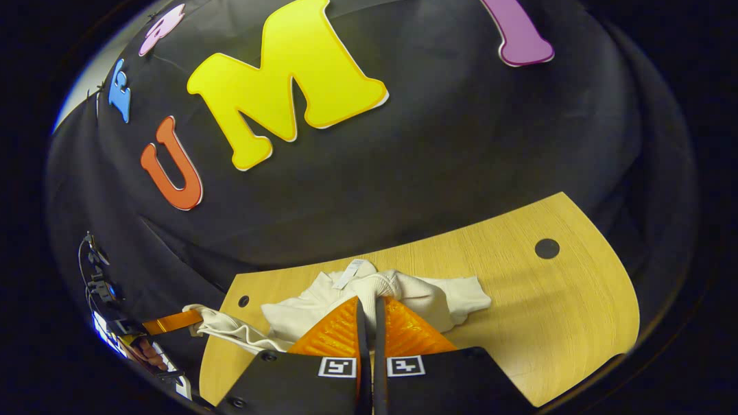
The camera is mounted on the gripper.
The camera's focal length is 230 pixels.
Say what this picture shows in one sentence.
A gripper with orange fingers is at a cream-white piece of fabric on a wooden table, in front of a black cloth with colourful letters on it.
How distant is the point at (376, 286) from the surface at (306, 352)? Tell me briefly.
About 7.4 centimetres apart.
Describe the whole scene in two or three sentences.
A wide-angle view looks over a gripper with orange fingers and black-and-white square markers towards a crumpled cream-white cloth on a light wooden table. Behind the table hangs a black cloth decorated with large letters in yellow, orange, blue, pink and purple. Some cables and other equipment are visible on the left.
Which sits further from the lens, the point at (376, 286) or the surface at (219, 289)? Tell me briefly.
The surface at (219, 289), I'd say.
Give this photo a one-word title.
Laundry
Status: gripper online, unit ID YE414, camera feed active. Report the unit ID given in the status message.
The unit ID is YE414.
